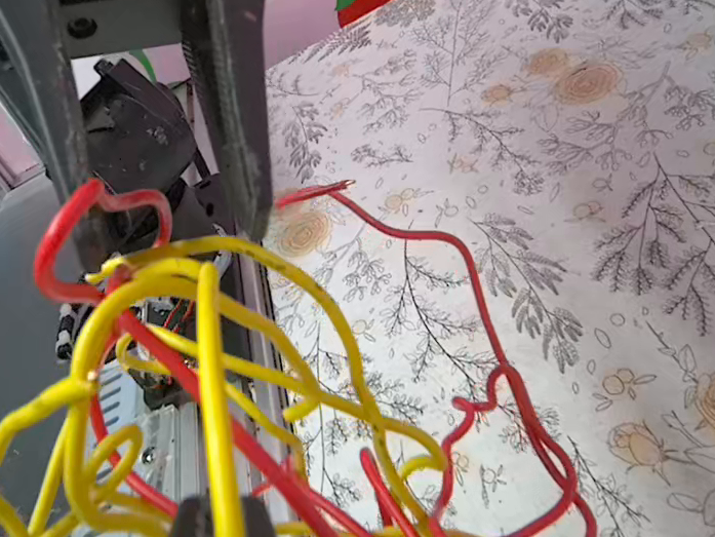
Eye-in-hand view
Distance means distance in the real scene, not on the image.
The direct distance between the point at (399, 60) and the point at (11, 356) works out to 0.38 m.
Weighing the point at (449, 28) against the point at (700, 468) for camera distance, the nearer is the point at (700, 468).
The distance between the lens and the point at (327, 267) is 0.45 m.
